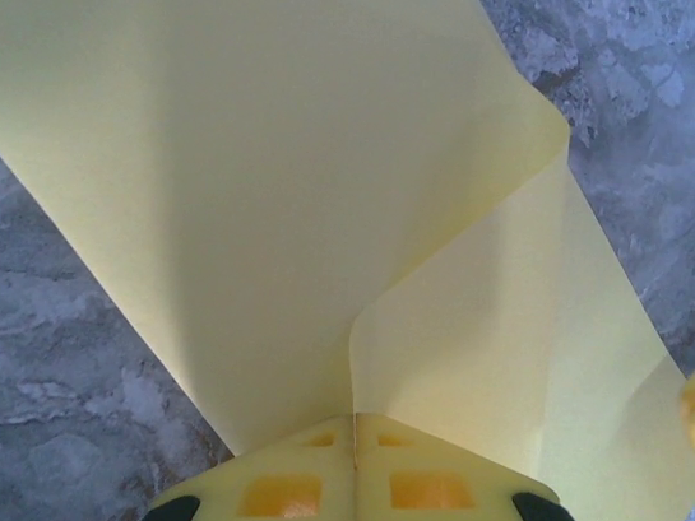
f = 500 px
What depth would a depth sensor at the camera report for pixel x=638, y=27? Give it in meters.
0.13m
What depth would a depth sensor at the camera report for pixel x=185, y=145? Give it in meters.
0.08m
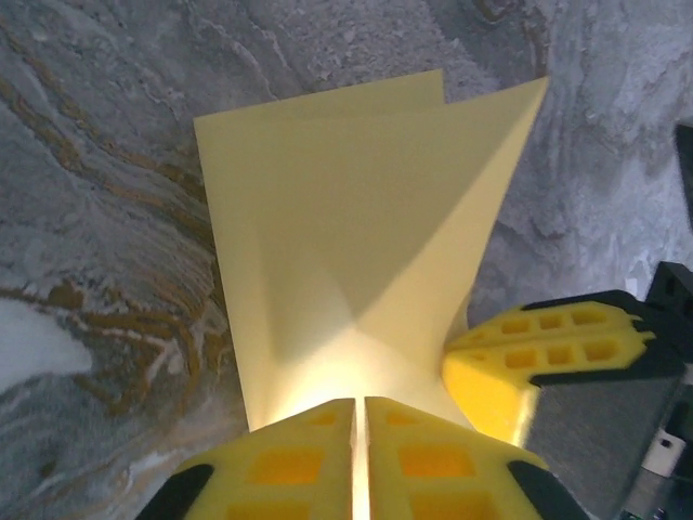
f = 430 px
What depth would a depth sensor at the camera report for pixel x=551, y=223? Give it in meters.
0.21m
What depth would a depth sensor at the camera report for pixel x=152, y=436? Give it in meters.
0.09m
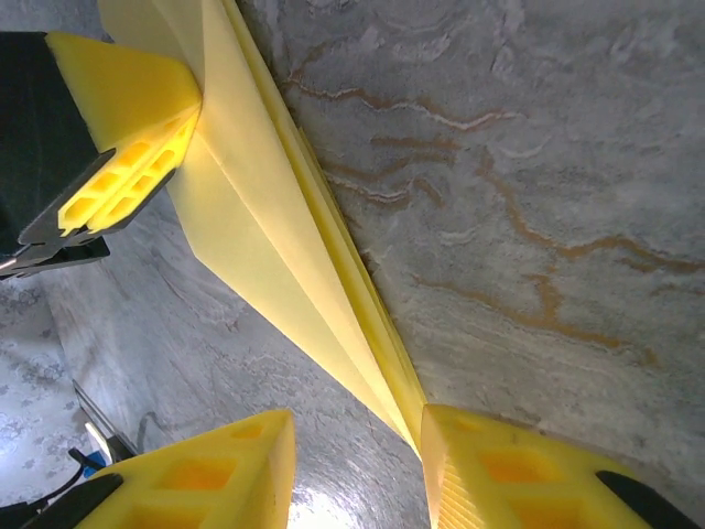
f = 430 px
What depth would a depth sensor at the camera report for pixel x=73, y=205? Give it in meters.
0.12m
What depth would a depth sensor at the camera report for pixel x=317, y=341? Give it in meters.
0.13m
